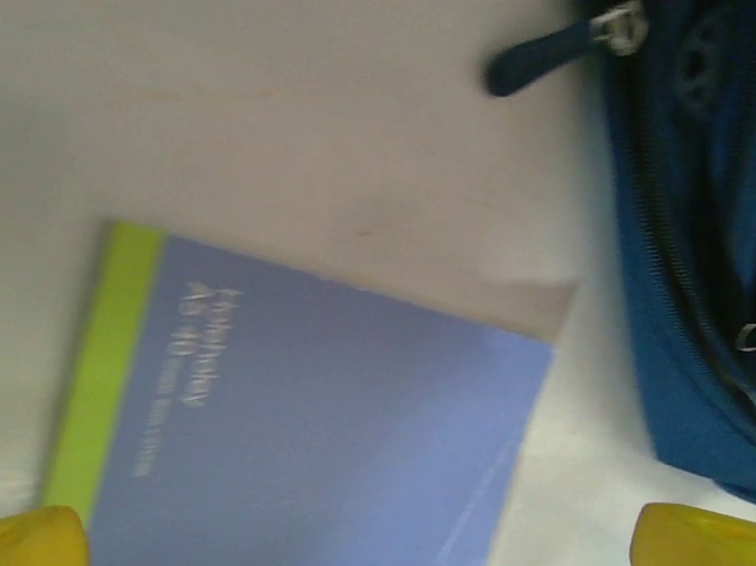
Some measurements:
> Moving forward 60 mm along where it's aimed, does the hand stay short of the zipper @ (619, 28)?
yes
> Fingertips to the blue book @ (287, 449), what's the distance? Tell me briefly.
I estimate 55 mm.
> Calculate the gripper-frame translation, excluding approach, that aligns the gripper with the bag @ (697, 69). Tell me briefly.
Approximately 95 mm to the right and 73 mm up.
